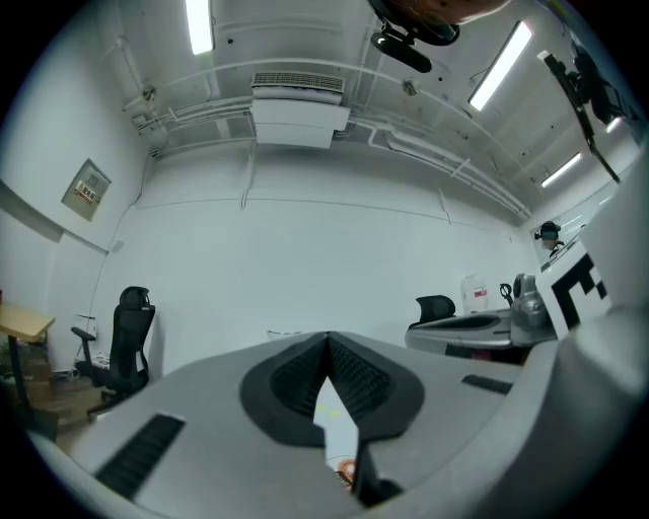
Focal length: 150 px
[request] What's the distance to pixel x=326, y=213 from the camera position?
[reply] 1.17 m
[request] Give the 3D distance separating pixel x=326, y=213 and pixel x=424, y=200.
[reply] 1.18 m
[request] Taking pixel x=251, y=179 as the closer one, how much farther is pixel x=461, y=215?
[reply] 0.37 m
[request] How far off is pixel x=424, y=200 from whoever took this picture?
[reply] 1.47 m
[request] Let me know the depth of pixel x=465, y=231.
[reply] 1.46 m
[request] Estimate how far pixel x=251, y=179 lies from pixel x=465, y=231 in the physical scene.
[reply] 2.41 m
